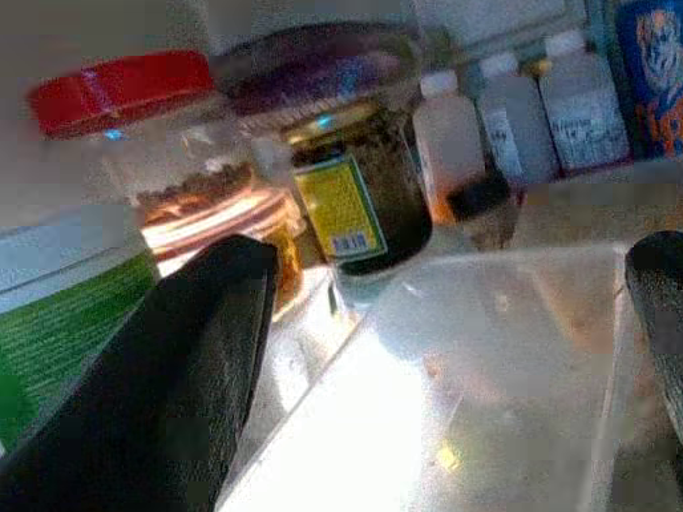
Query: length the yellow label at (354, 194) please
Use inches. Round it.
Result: 2
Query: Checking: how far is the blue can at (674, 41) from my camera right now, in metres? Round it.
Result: 0.30
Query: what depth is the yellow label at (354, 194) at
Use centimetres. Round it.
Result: 27
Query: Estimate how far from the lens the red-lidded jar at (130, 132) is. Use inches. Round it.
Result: 11
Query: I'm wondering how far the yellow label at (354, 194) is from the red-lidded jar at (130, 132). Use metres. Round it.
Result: 0.12
